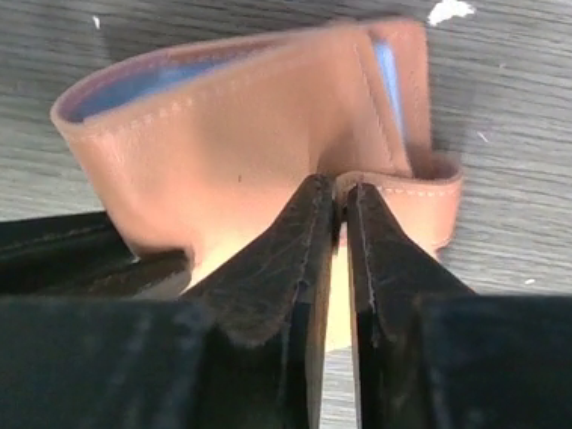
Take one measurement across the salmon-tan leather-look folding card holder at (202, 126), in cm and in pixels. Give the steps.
True span: about 8.0 cm
Edge pixels: (92, 183), (431, 131)
Span in pixels = sqrt((431 - 92)^2 + (183 - 131)^2) = 343 px
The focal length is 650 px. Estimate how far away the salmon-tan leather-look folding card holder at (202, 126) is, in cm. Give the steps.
Depth = focal length * true span / span in pixels = 650 * 8.0 / 343 = 15.2 cm
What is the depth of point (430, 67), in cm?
15.9
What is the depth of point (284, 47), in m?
0.140
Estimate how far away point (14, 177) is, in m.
0.187
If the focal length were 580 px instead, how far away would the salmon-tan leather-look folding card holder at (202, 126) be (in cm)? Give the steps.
Depth = focal length * true span / span in pixels = 580 * 8.0 / 343 = 13.5 cm
